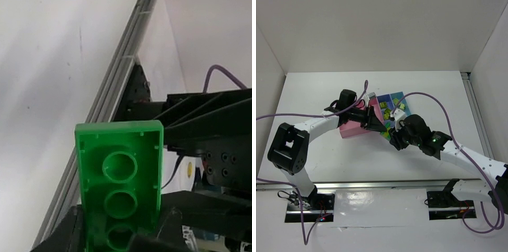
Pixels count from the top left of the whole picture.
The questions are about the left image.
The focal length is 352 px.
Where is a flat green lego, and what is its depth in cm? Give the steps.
Position in the image: (121, 184)
Edges: (80, 197), (160, 195)
Apparent span = sqrt((160 - 80)**2 + (197 - 195)**2) = 80 px
Physical span ~ 3.1 cm
Depth = focal length * physical span / apparent span = 352 * 3.1 / 80 = 13.6 cm
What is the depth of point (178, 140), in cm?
18.4
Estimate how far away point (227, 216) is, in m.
0.18
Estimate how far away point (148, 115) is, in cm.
50.7
